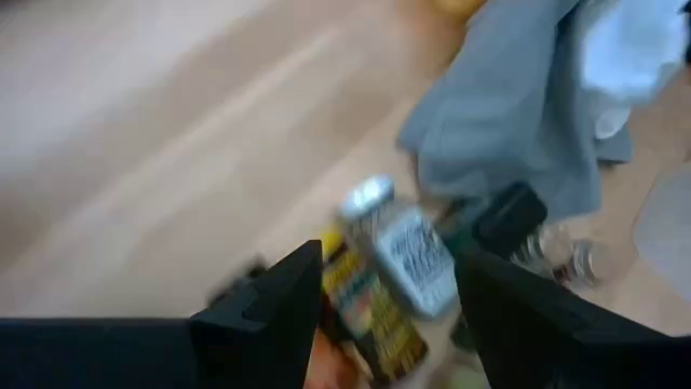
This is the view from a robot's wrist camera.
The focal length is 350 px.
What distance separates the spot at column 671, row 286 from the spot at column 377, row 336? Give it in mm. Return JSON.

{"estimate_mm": 346}

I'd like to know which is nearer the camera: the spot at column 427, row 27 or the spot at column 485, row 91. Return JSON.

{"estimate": "spot at column 485, row 91"}

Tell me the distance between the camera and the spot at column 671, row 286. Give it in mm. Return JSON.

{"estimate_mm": 358}

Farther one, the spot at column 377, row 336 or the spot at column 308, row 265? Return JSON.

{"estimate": "spot at column 377, row 336"}

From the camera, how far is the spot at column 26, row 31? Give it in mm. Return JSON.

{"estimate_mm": 243}

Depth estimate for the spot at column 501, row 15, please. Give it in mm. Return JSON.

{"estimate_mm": 273}

